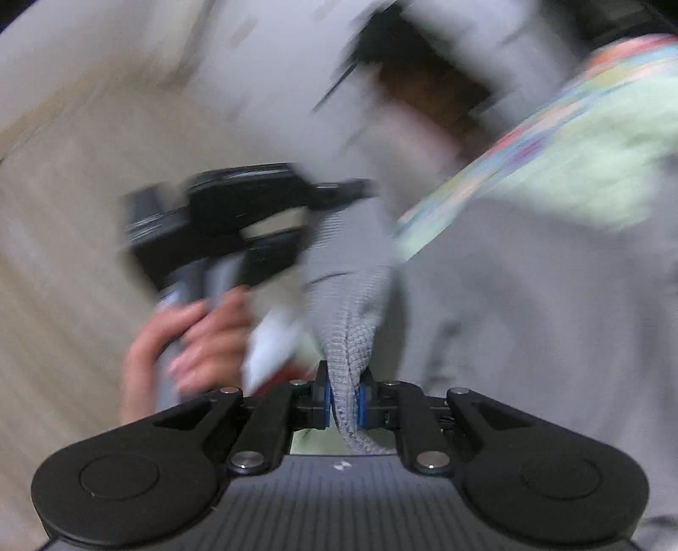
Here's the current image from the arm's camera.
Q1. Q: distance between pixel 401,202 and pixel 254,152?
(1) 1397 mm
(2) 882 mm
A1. (2) 882 mm

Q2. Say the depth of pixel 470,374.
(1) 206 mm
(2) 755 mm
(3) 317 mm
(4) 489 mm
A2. (3) 317 mm

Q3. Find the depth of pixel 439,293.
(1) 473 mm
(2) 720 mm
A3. (1) 473 mm

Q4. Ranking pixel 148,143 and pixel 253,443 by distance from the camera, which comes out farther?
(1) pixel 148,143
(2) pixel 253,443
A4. (1) pixel 148,143

